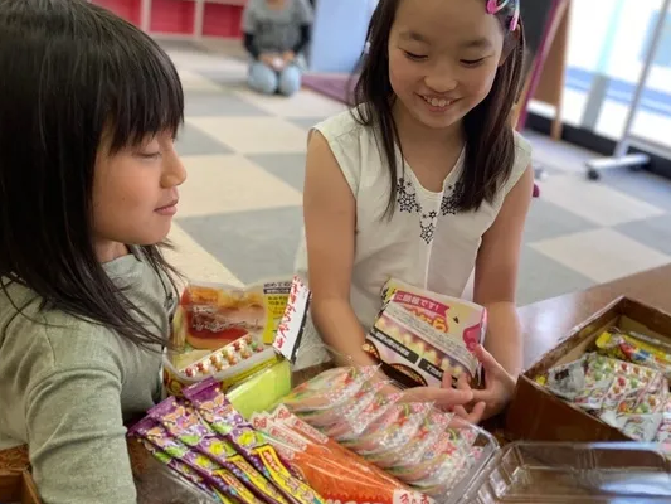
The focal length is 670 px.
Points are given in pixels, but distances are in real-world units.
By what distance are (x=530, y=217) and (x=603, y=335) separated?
2.19 m

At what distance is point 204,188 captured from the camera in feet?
8.89

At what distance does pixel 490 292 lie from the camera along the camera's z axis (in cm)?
111

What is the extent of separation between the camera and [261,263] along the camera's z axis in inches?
87.2

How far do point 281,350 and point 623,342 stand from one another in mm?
510

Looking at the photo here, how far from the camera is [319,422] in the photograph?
67 cm

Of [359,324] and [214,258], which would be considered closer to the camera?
[359,324]

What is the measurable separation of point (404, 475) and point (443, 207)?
0.52 m

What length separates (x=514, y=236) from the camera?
42.8 inches

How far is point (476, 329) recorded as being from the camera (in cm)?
82

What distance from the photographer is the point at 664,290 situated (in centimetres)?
130

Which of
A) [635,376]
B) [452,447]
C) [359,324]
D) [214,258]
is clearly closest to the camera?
[452,447]

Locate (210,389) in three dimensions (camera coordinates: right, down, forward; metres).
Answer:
(-0.12, 0.13, 0.64)

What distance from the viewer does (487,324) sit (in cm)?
105

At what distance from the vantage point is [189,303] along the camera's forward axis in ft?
2.49

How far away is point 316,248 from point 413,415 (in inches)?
15.3

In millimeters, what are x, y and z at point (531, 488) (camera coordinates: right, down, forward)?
(204, 245, 697)

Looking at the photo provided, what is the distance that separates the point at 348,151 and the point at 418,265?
0.70 feet

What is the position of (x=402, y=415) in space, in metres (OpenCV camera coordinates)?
(0.07, 0.17, 0.69)

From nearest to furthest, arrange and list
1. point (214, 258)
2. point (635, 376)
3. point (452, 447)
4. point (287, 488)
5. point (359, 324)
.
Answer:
point (287, 488) → point (452, 447) → point (635, 376) → point (359, 324) → point (214, 258)

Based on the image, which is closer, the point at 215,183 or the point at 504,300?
the point at 504,300

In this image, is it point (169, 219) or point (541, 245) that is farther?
point (541, 245)

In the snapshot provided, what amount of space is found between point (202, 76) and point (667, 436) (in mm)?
4181
